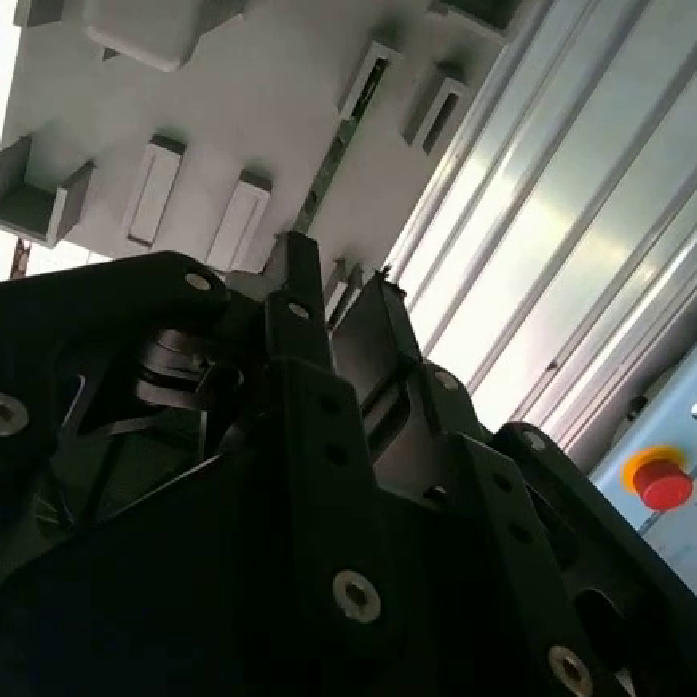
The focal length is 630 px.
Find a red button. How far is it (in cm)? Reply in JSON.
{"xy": [662, 485], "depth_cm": 35.4}
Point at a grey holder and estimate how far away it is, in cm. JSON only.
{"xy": [27, 211], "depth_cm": 31.3}
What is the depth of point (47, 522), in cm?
7.4
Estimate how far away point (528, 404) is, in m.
0.404
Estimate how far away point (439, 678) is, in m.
0.066
